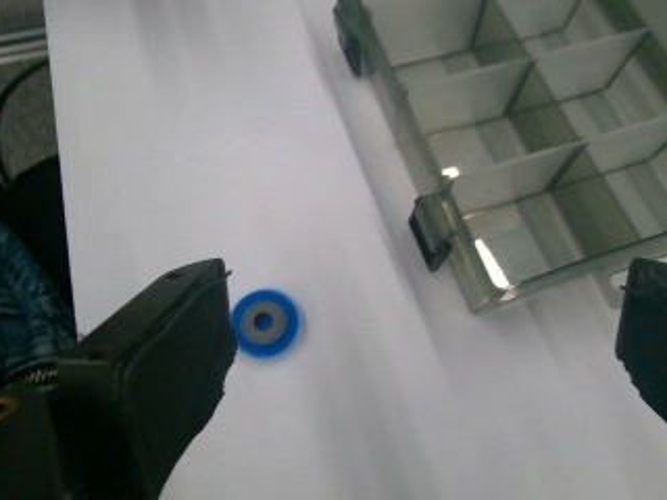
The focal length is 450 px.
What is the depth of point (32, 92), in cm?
102.9
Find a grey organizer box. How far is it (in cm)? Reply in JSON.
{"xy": [615, 88], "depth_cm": 25.2}
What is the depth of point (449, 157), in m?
0.23
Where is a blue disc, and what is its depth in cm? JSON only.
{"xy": [265, 317], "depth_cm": 19.1}
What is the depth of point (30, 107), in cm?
101.7
